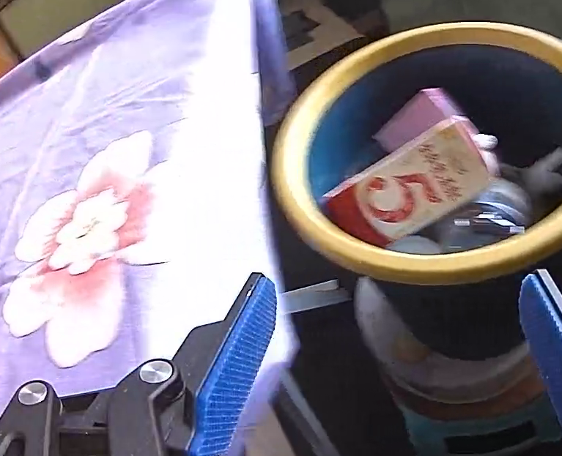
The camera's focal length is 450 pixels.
The range from the camera to pixel (420, 361) is forty-three centimetres.
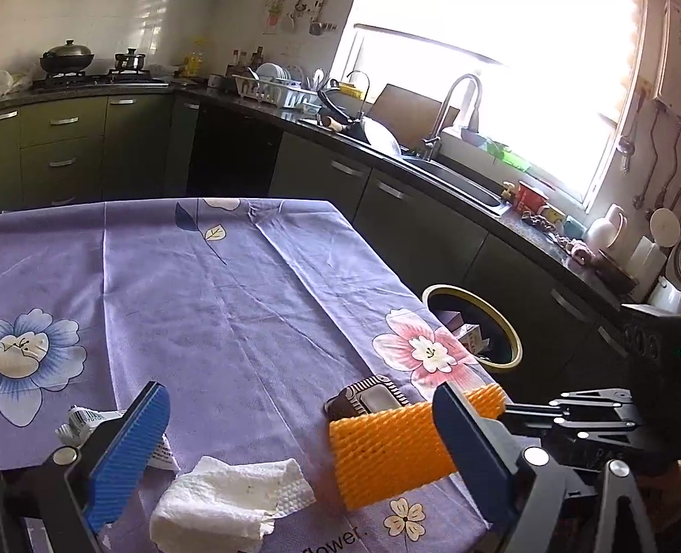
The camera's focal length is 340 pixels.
The range from the camera to pixel (223, 26) is one hundred seventy-six centimetres.
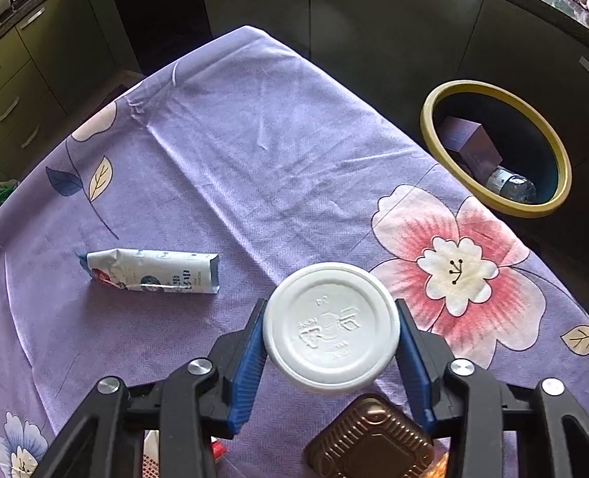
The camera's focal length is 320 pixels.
The range from the camera to pixel (227, 445) is eighteen centimetres.
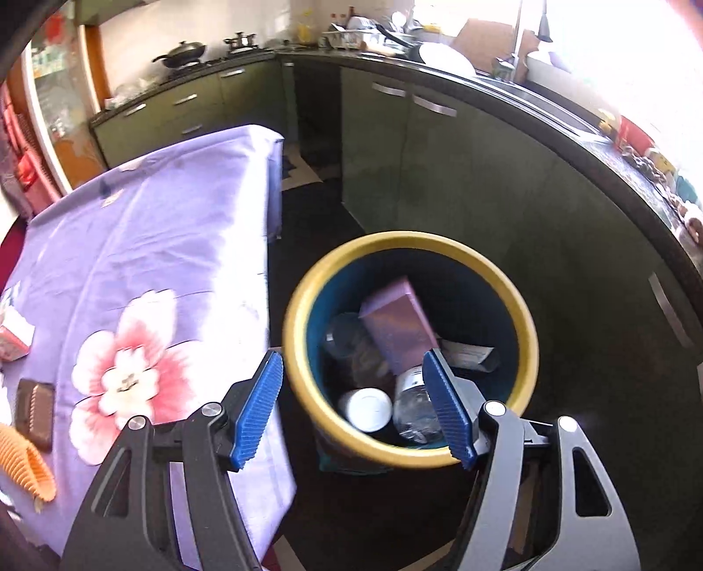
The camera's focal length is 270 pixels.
The range from the camera to pixel (360, 193) is one hundred one centimetres.
